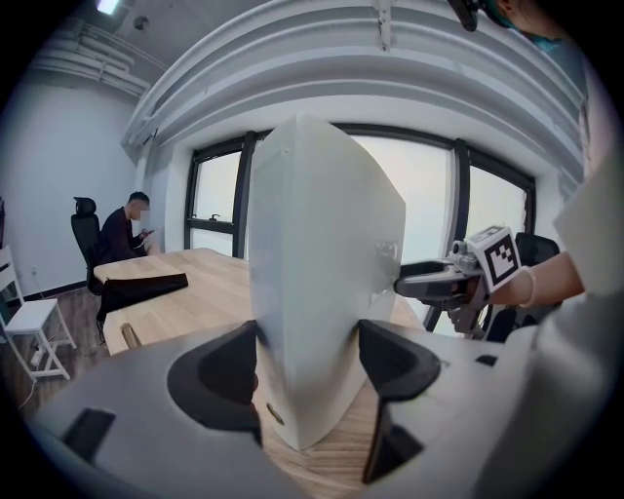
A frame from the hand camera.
[request] Depth reading at the point at column 331, row 121 in cm? Digits only.
[reply] 88
[request] What depth would a depth sensor at the camera report for the point at column 179, row 194 in cm? Digits only.
[reply] 132
[request] For this image, determine the depth of the point at column 228, row 335. In cm, please. Digits only.
[reply] 6
[request] does the point at column 420, row 240 sit closer to the lens than the point at column 200, row 196 does
True or false?
[reply] True.
[request] Along the viewing direction, how far away is the point at column 379, row 369 in cm? Digits only.
[reply] 6
[request] Tell me the distance between the point at column 200, row 196 and the point at column 420, row 240. In cm, please. Digits only.
[reply] 224
[request] Work out how far the point at column 425, row 236 is from the camera's viewpoint. In cm, please. Digits only.
[reply] 88
